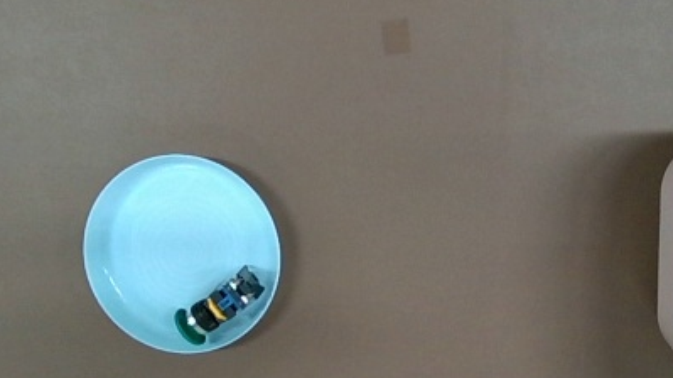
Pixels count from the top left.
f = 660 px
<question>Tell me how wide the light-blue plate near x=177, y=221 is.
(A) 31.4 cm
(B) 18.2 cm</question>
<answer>(B) 18.2 cm</answer>
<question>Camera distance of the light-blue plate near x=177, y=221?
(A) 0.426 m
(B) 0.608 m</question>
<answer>(B) 0.608 m</answer>
